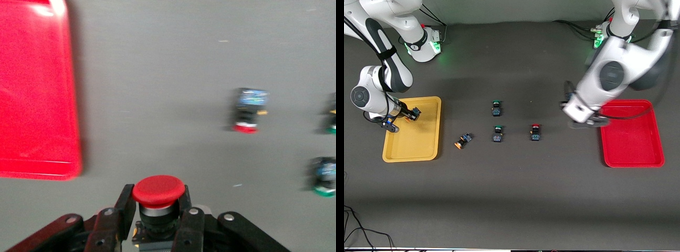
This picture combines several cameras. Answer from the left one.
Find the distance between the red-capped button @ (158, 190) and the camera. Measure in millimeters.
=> 138 mm
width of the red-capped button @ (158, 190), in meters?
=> 0.036 m
